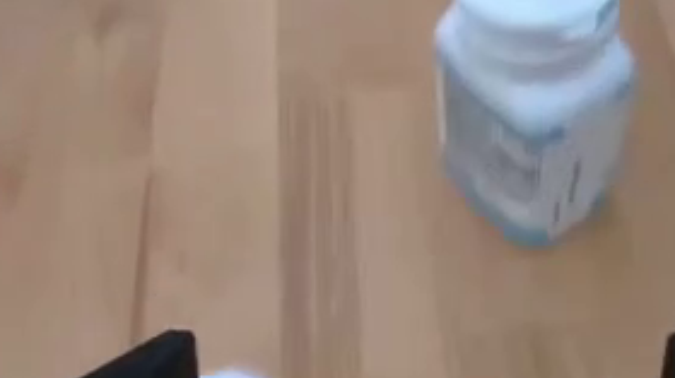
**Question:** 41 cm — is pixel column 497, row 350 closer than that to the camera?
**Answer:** yep

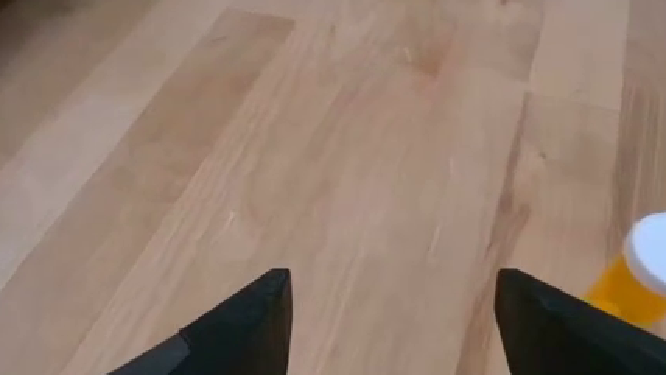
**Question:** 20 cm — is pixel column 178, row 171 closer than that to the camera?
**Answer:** nope

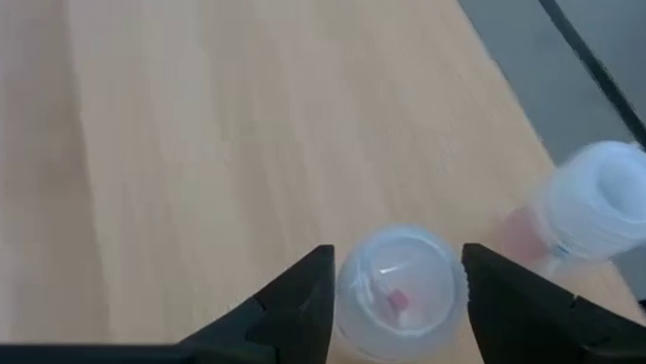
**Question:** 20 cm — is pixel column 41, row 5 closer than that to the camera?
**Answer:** nope

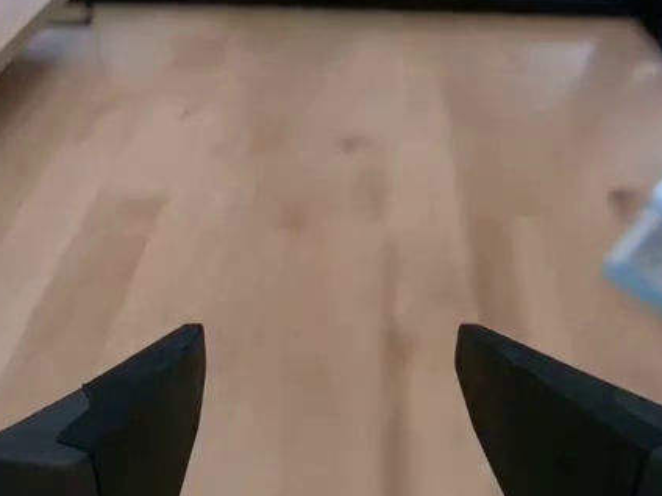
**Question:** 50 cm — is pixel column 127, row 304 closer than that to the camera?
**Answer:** yep

